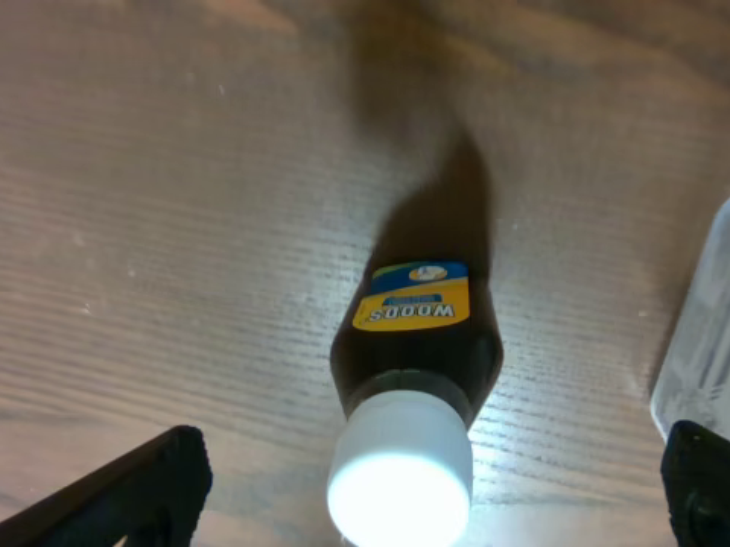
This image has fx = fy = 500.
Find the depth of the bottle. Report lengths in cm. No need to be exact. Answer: Approximately 13 centimeters.
